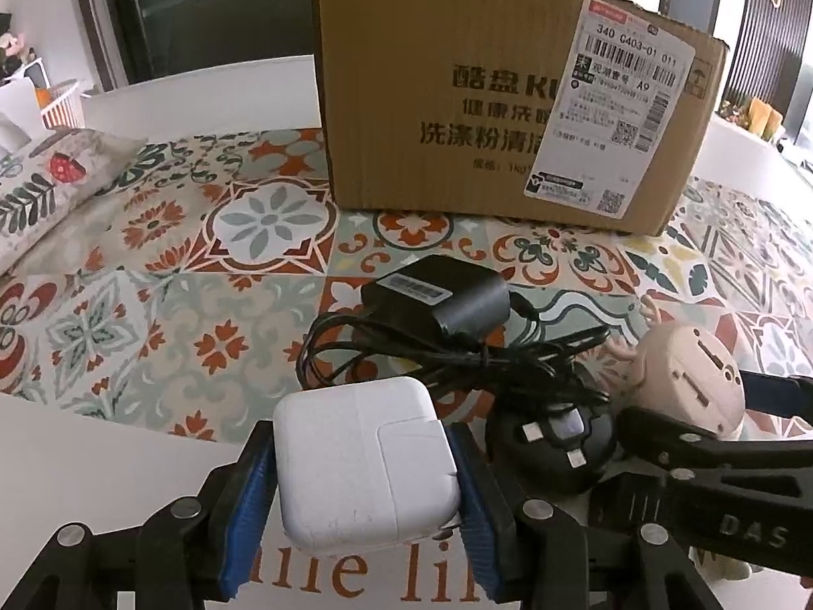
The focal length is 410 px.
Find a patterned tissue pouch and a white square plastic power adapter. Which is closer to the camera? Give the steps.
Patterned tissue pouch: at (38, 184), depth ≈ 24.8 cm
White square plastic power adapter: at (367, 475), depth ≈ 9.5 cm
Compare the depths: 9.5 < 24.8
Closer to the camera: white square plastic power adapter
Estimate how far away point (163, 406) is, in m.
0.176
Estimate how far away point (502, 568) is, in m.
0.065
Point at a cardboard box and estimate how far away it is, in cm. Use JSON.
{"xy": [456, 88], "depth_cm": 17.8}
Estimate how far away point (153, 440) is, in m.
0.166
